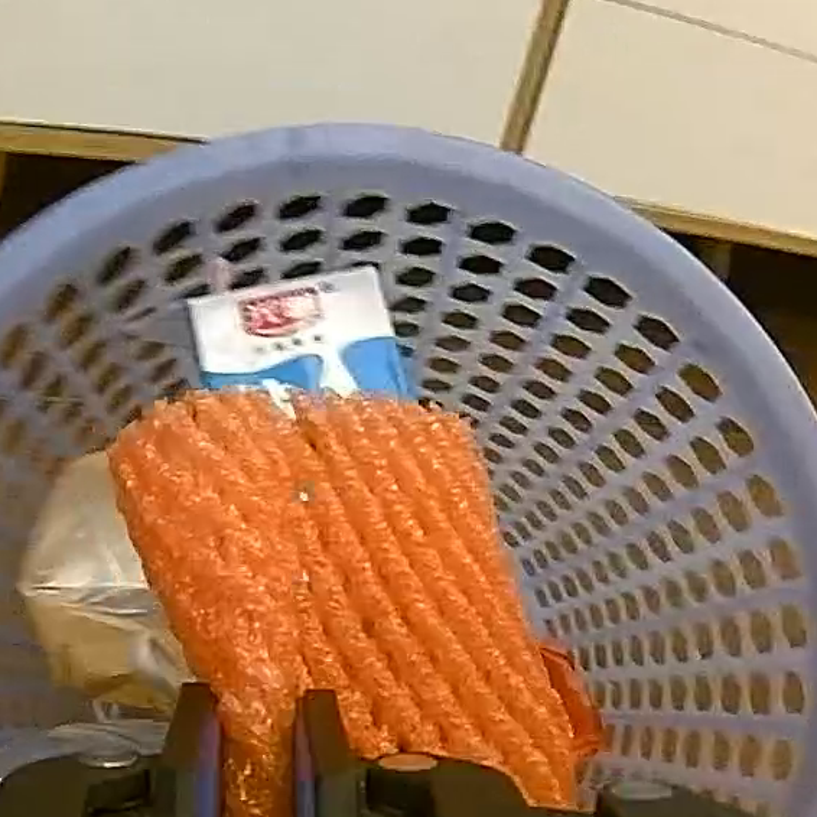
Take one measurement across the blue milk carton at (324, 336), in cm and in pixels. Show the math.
Actual span ~ 4.9 cm
Edges: (193, 347), (395, 331)
Apparent span = sqrt((395 - 193)**2 + (347 - 331)**2) = 203 px
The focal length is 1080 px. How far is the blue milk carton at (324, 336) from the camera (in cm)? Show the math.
Distance = focal length * actual span / apparent span = 1080 * 4.9 / 203 = 26.1 cm
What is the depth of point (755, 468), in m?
0.222
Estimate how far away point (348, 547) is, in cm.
16.3
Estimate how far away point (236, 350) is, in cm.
25.9
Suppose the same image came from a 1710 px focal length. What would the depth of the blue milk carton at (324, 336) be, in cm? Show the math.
Distance = focal length * actual span / apparent span = 1710 * 4.9 / 203 = 41.3 cm
